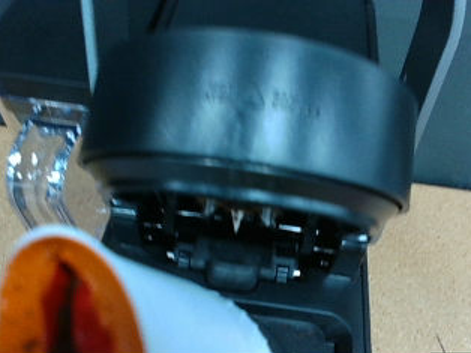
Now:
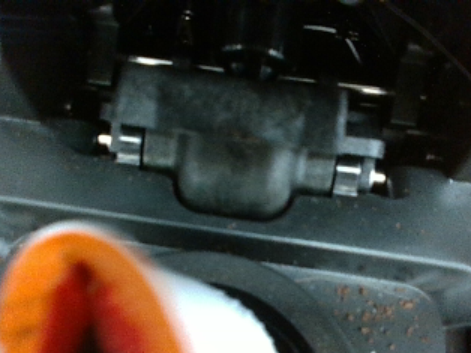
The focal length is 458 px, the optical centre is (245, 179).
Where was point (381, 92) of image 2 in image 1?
[299, 230]
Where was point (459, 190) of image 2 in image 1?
[331, 278]
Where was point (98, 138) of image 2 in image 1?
[167, 255]
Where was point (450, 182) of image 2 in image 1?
[328, 275]
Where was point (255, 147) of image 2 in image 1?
[241, 261]
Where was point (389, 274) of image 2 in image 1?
[302, 318]
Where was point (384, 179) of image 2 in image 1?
[300, 274]
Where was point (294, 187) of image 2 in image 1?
[258, 278]
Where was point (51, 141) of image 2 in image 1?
[146, 257]
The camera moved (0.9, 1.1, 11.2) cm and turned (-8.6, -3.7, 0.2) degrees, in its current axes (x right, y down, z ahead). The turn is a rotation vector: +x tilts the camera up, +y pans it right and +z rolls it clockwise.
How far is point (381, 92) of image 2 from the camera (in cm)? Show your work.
In image 1: (299, 230)
Lens distortion: small
Corrected for the turn = (299, 230) rotated by (8.6, 3.7, -0.2) degrees = (329, 161)
Shift in y = 161 - 92 = 69 px
Pixels from centre = 161 - 179 = -18 px
Depth = (focal length * move down - pixels from centre * move ahead) / shift = (458 * 1.1 - (-18) * 11.2) / 69 = (503.8 - (-201.6)) / 69 = 705.4 / 69 = 10.2 cm
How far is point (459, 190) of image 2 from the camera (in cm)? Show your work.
In image 1: (331, 278)
Lens distortion: small
Corrected for the turn = (331, 278) rotated by (8.6, 3.7, -0.2) degrees = (360, 208)
Shift in x = 360 - 459 = -99 px
Pixels from centre = 360 - 245 = 115 px
Depth = (focal length * move right - pixels from centre * move ahead) / shift = (458 * 0.9 - 115 * 11.2) / (-99) = (412.2 - 1288) / (-99) = -875.8 / (-99) = 8.8 cm
